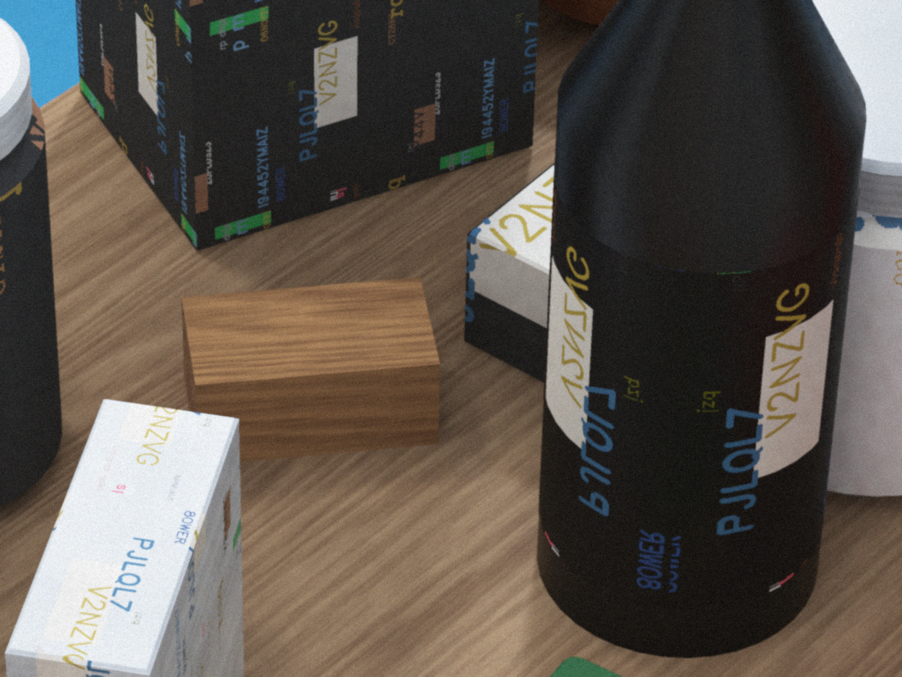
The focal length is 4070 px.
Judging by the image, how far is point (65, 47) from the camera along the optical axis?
7.986 feet

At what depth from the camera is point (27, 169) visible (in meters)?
0.874

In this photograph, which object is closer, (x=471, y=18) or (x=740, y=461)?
(x=740, y=461)

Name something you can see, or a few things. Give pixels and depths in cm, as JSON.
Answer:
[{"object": "block", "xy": [316, 367], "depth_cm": 93.1}]

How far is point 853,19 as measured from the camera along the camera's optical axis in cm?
91.1

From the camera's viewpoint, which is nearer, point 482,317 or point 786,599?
point 786,599

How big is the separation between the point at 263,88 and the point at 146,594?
21.0 cm

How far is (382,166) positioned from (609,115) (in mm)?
200

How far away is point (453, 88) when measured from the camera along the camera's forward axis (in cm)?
100.8

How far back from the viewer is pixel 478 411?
958 millimetres

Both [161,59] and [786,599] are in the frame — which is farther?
[161,59]

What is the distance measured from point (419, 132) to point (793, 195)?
0.690 ft

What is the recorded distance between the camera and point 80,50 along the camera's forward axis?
1035 millimetres

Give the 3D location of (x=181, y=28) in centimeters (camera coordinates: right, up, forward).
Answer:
(-6.4, 7.3, 96.1)

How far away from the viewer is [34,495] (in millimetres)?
933

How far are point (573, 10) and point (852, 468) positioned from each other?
0.182 metres

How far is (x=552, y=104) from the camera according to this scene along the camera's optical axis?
41.24 inches

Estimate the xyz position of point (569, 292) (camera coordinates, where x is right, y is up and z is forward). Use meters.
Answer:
(0.025, 0.010, 0.851)
